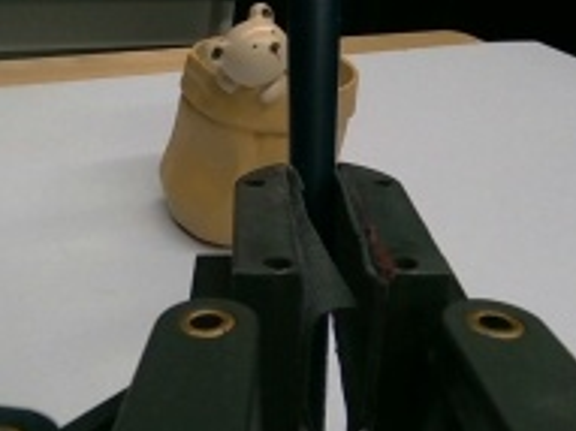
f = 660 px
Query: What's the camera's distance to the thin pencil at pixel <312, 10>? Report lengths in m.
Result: That's 0.087 meters.
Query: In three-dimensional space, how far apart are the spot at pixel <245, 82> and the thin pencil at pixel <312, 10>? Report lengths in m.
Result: About 0.165 meters, straight-line.
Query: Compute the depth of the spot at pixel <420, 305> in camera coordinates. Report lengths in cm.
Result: About 7.4 centimeters from the camera.
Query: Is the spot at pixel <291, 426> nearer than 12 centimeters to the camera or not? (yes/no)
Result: Yes.
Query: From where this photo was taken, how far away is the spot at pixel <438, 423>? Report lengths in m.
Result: 0.071 meters from the camera.
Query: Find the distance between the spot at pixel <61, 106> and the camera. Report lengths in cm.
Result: About 39.2 centimeters.
